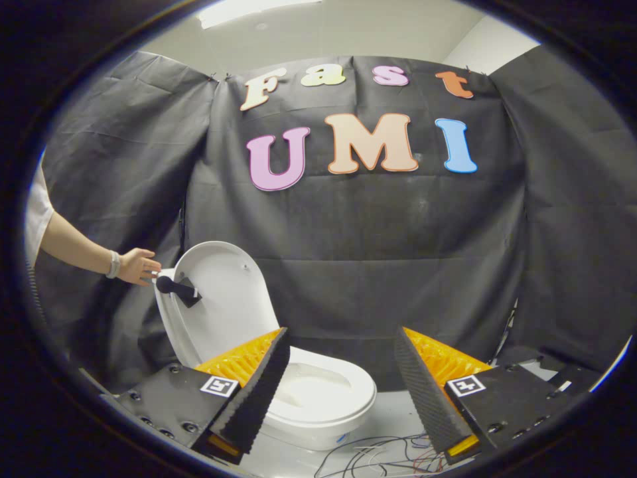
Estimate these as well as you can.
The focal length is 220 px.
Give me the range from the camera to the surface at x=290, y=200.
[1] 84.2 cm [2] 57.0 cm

1

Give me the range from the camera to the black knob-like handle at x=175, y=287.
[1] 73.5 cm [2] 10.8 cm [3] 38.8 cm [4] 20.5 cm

3

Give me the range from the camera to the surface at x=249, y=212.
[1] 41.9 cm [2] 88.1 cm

2

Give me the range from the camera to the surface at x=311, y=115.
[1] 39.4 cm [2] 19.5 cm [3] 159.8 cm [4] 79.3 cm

4

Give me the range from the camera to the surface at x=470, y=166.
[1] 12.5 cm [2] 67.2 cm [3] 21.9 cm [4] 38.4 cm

2

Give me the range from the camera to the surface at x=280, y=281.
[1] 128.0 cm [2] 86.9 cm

2

